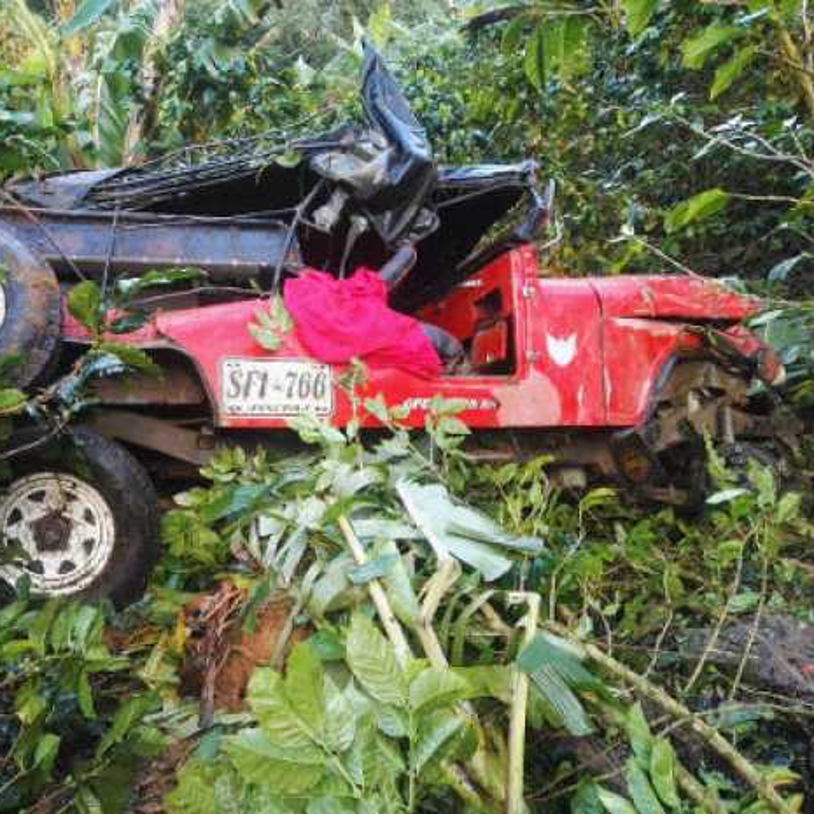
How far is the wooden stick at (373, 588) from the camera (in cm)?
155.1
